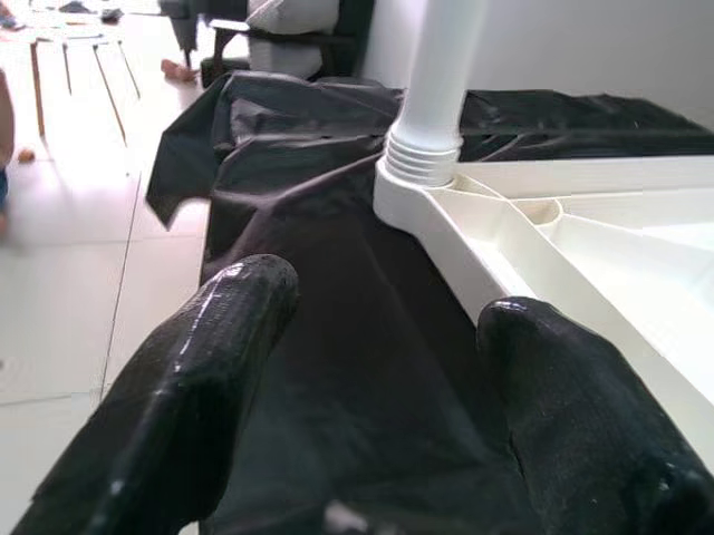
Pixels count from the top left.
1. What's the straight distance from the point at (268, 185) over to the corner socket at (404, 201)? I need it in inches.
5.0 in.
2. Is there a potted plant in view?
No, there isn't one.
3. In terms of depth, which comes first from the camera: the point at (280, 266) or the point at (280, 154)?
The point at (280, 266).
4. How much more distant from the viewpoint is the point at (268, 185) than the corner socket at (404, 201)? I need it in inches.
2.7 in.
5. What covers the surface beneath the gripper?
A wrinkled black plastic sheet.
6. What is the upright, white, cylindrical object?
It is a white plastic tube standing at the corner of a white plastic frame.
